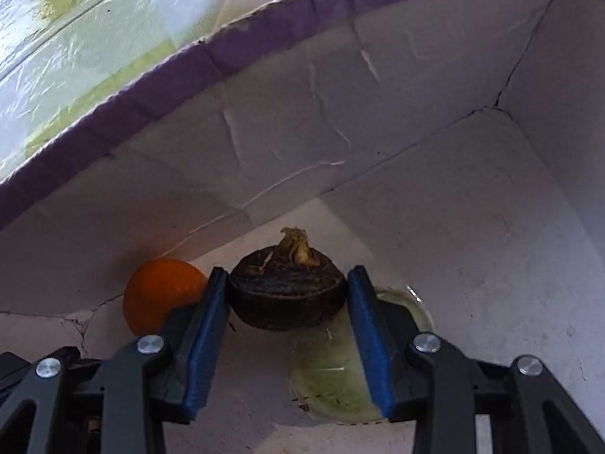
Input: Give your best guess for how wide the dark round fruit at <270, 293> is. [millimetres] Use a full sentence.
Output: From the image, the width of the dark round fruit at <270, 293> is estimated at 23 mm.
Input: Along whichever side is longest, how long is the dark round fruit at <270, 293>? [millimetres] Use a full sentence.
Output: The object referred to as the dark round fruit at <270, 293> is roughly 39 mm long.
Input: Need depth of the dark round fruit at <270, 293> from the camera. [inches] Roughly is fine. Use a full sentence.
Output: The dark round fruit at <270, 293> is at a depth of 4 in.
